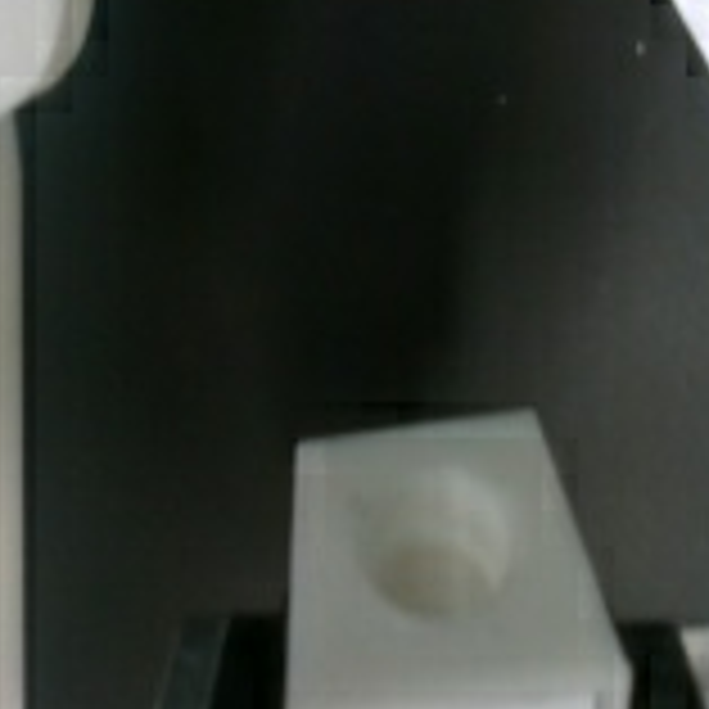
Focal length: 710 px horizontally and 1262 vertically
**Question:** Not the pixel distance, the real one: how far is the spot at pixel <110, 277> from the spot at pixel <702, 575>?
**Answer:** 4.0 inches

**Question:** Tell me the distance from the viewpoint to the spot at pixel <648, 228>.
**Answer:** 4.4 inches

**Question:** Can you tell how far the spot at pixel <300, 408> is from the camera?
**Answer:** 4.5 inches

